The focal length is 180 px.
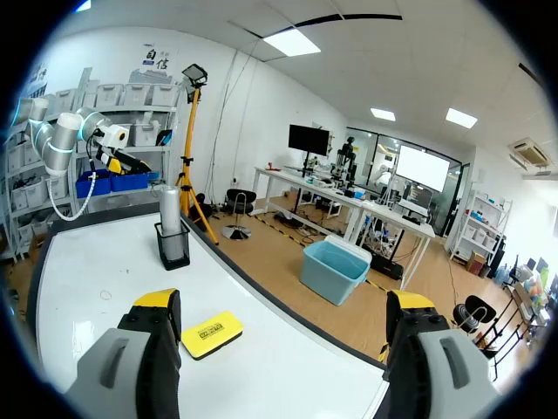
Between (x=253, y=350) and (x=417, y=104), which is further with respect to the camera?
(x=417, y=104)

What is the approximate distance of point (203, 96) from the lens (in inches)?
78.75

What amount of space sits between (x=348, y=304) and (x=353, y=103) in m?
4.422

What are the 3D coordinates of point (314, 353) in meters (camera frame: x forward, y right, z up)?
(0.257, 0.055, -0.252)

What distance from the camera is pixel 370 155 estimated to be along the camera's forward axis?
16.838ft

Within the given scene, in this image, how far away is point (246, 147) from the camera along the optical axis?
2.926 meters

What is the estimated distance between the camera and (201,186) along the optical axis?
2535 millimetres

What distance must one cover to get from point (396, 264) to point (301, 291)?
1.428m

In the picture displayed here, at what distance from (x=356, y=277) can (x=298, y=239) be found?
100.0cm

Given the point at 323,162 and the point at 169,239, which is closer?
the point at 169,239

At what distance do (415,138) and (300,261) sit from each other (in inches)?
200.98

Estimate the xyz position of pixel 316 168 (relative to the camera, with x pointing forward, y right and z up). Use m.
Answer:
(3.417, 0.621, 0.857)

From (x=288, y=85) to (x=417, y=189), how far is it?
305.5cm

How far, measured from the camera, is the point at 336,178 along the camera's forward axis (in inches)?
119.74

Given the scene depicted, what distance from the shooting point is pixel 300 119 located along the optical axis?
3679 millimetres

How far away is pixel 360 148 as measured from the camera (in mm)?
5284

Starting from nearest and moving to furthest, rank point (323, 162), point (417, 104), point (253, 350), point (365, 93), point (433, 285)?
1. point (253, 350)
2. point (433, 285)
3. point (417, 104)
4. point (365, 93)
5. point (323, 162)

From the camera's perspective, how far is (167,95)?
4.158 ft

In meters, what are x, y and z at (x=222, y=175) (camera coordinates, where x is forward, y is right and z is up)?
(2.778, -0.969, 0.601)

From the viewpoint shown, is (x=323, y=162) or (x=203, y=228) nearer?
(x=203, y=228)

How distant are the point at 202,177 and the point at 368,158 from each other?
4861 mm

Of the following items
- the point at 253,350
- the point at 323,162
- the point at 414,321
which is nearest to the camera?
the point at 414,321

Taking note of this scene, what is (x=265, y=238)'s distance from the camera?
2223 mm
